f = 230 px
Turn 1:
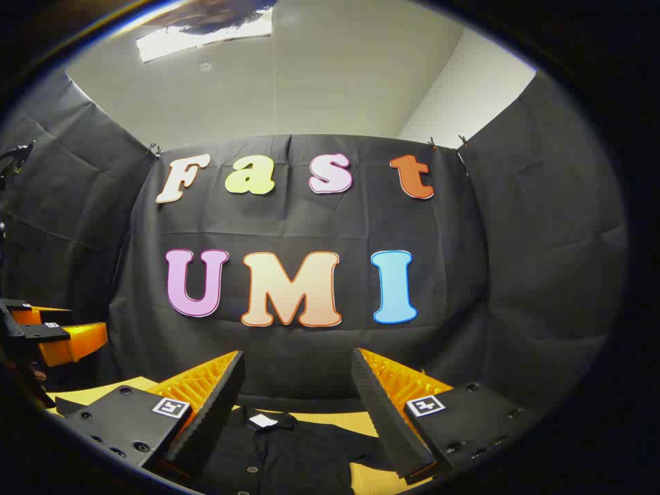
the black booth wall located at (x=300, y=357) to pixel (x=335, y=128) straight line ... 112.6 inches
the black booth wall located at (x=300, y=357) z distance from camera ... 26.9 inches
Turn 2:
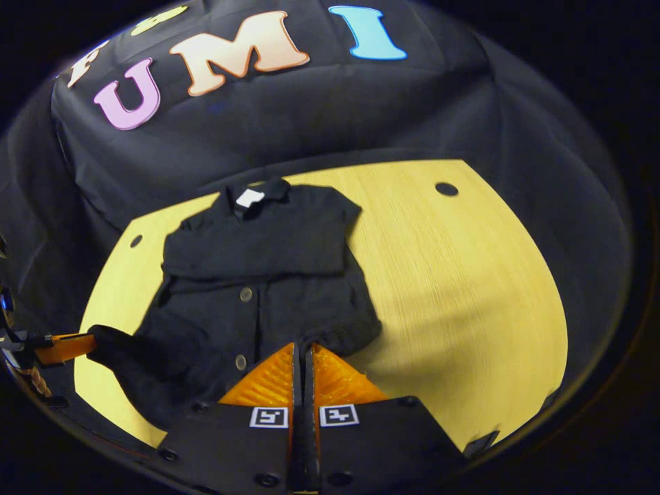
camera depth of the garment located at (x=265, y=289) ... 12.1 inches
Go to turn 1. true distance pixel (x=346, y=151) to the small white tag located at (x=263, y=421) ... 49.1 inches
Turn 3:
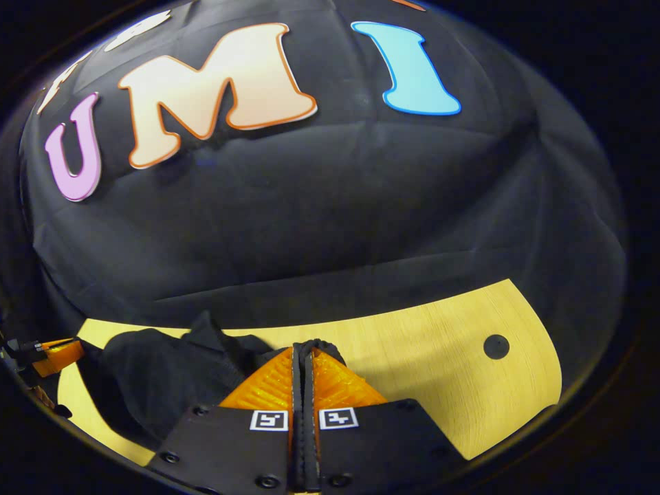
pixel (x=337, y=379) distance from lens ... 3.7 inches
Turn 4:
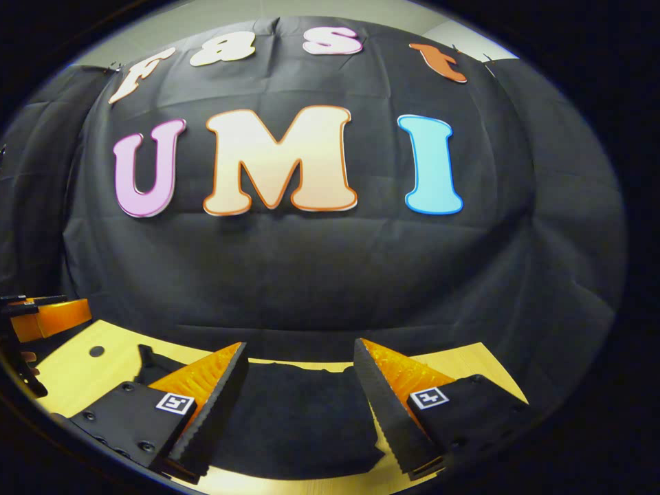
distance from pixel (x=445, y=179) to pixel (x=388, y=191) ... 6.9 inches
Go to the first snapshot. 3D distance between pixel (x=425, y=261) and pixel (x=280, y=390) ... 30.0 inches
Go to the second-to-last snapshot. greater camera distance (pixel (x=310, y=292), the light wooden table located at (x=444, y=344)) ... pixel (x=310, y=292)
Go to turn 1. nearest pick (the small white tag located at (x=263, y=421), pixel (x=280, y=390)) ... the small white tag located at (x=263, y=421)
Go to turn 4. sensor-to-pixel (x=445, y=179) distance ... 20.3 inches
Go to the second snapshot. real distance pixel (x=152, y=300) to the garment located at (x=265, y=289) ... 9.5 inches
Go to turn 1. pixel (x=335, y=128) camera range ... 100.4 inches
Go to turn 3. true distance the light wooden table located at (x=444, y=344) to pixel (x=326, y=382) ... 10.3 inches
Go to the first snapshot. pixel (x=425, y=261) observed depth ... 32.7 inches
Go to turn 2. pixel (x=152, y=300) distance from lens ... 12.4 inches
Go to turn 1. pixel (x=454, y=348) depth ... 28.7 inches
